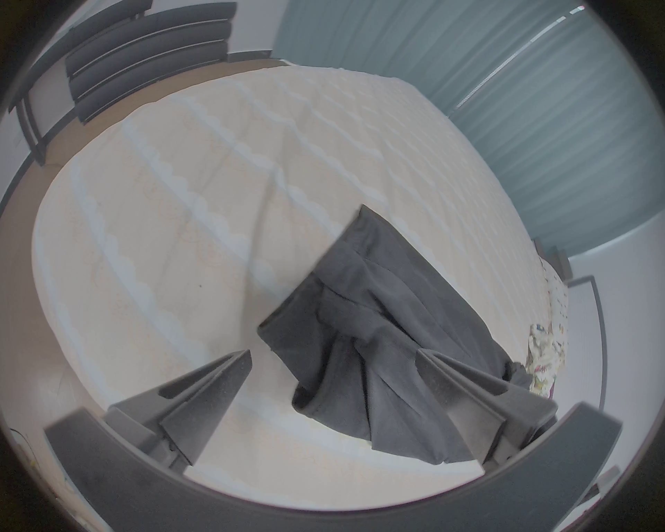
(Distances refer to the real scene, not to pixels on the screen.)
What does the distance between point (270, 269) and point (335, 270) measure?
53 mm

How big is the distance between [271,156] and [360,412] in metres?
0.25

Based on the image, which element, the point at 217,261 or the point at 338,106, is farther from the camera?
the point at 338,106

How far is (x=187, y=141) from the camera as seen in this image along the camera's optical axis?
4.94 inches

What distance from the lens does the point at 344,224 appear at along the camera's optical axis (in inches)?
6.76

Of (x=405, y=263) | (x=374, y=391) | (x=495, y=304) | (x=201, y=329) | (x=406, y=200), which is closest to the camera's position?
(x=201, y=329)

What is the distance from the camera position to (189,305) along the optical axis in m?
0.10

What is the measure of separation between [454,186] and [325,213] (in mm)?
352

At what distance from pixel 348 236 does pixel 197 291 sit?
0.13 metres

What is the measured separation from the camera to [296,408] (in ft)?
0.35

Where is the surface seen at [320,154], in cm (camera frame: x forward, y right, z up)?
(19.1, -1.3, 13.1)

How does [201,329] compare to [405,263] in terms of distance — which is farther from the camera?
[405,263]

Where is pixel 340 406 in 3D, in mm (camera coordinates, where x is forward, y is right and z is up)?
(114, 7, -106)

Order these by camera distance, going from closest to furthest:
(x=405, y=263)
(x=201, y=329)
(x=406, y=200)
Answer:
(x=201, y=329) < (x=405, y=263) < (x=406, y=200)

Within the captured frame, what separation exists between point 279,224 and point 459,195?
39.4cm

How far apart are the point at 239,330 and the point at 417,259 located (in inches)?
7.63

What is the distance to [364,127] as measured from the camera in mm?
253

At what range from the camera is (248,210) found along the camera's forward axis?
13.7 centimetres

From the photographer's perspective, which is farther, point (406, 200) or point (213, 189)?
point (406, 200)

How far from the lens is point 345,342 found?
139 mm

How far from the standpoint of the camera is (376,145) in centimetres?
24.7

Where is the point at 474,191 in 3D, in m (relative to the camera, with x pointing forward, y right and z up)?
(0.400, 0.404, 0.209)

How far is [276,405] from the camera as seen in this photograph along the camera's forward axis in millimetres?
104
